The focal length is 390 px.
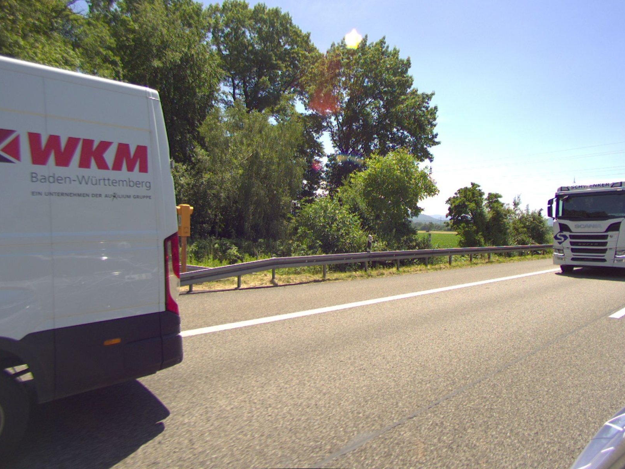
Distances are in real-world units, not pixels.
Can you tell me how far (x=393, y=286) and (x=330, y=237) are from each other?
228 inches

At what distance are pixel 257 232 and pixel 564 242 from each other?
20005 mm

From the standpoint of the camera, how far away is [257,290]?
9728 mm

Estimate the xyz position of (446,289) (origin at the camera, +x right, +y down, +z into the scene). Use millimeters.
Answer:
(3434, 1364, 10020)

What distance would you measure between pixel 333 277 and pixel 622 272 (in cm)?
1041

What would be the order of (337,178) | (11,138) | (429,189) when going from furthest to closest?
(337,178) → (429,189) → (11,138)

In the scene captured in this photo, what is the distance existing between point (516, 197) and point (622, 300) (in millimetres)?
25122

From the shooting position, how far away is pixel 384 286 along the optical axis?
10.7 metres

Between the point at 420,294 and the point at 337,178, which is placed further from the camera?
the point at 337,178

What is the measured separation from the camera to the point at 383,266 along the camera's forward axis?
56.5ft

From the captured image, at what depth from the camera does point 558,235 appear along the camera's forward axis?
14.8 m

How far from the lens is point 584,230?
1421 centimetres

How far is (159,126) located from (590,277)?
13.9m

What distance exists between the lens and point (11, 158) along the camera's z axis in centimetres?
245

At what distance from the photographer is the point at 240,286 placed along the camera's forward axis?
10.3 m

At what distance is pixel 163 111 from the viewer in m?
3.16

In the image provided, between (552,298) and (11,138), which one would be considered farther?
(552,298)

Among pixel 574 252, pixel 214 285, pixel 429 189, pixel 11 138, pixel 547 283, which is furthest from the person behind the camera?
pixel 429 189

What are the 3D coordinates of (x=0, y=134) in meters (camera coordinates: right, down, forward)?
(-1.98, -0.61, 2.42)

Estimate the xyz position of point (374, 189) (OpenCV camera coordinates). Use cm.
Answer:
(326, -231, 2065)

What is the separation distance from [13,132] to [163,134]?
1000mm

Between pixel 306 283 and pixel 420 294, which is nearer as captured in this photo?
pixel 420 294

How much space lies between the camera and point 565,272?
1387cm
